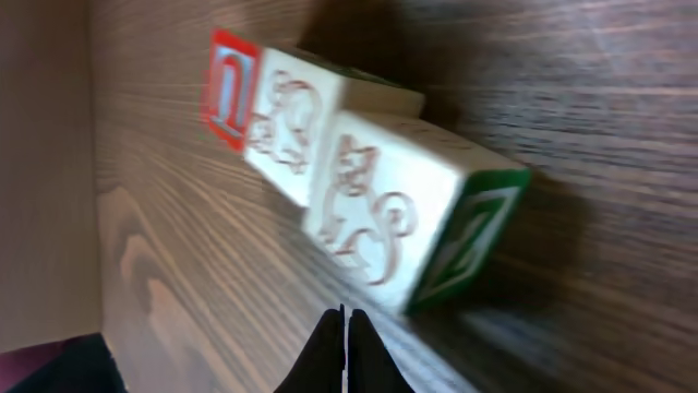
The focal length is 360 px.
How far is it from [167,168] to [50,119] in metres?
0.254

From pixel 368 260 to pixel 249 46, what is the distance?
0.064 m

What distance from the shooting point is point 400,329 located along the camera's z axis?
102 millimetres

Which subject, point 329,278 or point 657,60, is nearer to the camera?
point 657,60

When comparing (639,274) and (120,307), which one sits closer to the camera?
(639,274)

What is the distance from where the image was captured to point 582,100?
0.066 meters

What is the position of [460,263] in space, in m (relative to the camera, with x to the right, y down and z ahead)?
(0.023, 0.014, 0.071)

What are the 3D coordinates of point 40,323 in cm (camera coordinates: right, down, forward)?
(-36.5, 15.3, 41.9)

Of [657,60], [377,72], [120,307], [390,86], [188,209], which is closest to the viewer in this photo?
[657,60]

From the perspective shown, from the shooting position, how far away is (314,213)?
0.078 metres

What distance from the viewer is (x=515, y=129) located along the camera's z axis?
75mm

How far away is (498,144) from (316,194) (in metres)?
0.042

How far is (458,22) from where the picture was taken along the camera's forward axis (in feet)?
0.269

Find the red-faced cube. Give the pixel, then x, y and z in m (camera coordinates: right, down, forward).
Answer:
(230, 87), at (-0.033, -0.031, 0.101)

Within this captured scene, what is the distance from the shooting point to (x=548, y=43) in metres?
0.069

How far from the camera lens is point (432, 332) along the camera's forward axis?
3.71 inches

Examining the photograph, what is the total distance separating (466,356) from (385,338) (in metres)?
0.026

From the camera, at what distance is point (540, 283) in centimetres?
7.4
